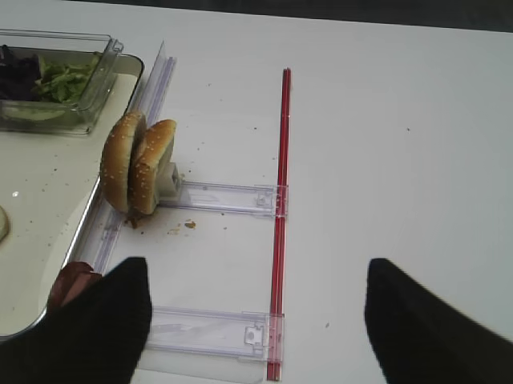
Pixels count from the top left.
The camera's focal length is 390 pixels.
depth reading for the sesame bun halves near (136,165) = 33.6cm
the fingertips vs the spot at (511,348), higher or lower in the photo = higher
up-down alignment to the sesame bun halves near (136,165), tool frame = down by 3.8cm
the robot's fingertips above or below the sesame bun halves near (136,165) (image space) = below
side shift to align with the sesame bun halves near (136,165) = left by 10.3cm
